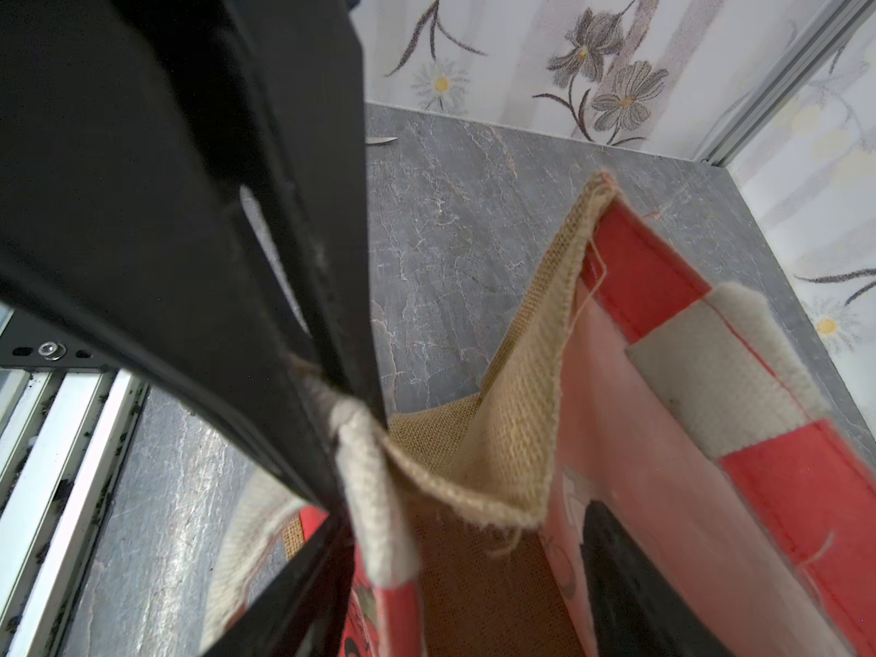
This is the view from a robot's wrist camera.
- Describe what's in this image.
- A close-up from a wrist or gripper camera shows black gripper parts at an open fabric bag with red and off-white trim, on a grey marbled surface with flower-print panels behind it.
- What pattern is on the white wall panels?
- The wall panels have a floral print.
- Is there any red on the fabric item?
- Yes, there are red sections along its edge.
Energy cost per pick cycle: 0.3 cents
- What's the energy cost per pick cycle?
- It's 0.3 cents per pick cycle.
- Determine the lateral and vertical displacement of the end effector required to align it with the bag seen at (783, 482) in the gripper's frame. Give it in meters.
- 0.084 meters to the right and 0.008 meters up.
